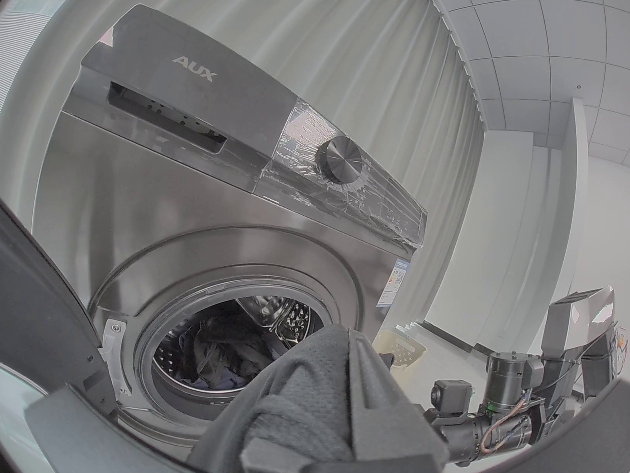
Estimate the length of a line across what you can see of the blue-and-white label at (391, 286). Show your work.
True size ≈ 11.0 cm
Opposite edges: (383, 307), (404, 260)
Apparent size = √((404 − 383)² + (307 − 260)²) = 51 px
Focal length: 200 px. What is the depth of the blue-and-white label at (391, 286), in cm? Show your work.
Depth = focal length × true size / apparent size = 200 × 11.0 / 51 = 43.1 cm
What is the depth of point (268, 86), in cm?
17.0
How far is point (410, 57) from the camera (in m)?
0.990
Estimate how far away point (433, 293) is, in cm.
221.0
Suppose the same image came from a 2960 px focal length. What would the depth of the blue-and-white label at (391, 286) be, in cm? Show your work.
Depth = focal length × true size / apparent size = 2960 × 11.0 / 51 = 638.4 cm
